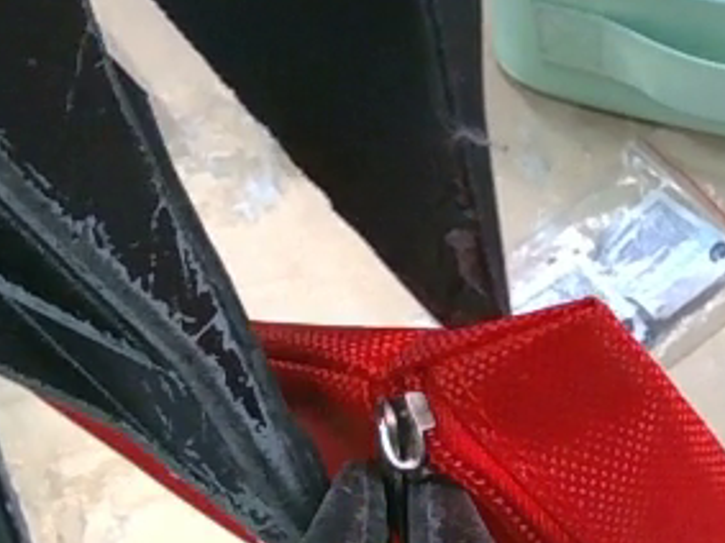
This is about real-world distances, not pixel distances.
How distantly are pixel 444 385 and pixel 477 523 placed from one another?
0.066ft

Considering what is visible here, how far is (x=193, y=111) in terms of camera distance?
0.541 meters

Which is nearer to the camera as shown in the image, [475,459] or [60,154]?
[60,154]

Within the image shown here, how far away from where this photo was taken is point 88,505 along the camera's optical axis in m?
0.448

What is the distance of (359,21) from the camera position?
14.3 centimetres

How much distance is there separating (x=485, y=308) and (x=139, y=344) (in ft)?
0.176

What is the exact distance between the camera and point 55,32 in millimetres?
99

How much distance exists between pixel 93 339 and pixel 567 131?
37.9cm

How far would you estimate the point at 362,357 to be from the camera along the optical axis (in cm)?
14.0

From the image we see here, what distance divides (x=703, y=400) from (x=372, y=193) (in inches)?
11.45

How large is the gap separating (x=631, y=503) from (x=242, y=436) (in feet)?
0.163

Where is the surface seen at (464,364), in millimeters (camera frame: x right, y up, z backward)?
(12, -11, -132)

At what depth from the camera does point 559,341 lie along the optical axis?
138 mm

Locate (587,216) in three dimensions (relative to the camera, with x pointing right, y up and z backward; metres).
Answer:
(0.094, 0.022, -0.460)

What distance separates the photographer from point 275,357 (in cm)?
15.0

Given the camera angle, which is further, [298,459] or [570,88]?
[570,88]

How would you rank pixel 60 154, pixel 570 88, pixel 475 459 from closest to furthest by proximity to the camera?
pixel 60 154 < pixel 475 459 < pixel 570 88

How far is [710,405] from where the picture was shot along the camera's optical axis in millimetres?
412

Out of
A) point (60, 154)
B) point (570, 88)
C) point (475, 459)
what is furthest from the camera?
point (570, 88)

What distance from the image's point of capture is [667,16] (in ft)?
1.372

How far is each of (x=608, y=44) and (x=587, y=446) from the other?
0.333m

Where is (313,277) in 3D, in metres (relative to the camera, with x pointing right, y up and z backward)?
(-0.020, -0.004, -0.479)
